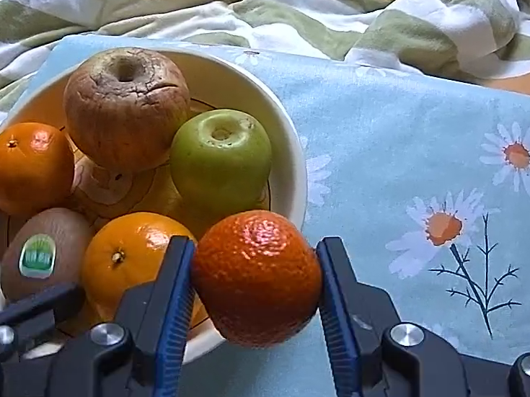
Jaw opening for the green apple at (x=221, y=153)?

Approximately 48 mm.

please estimate depth for the kiwi

Approximately 190 mm.

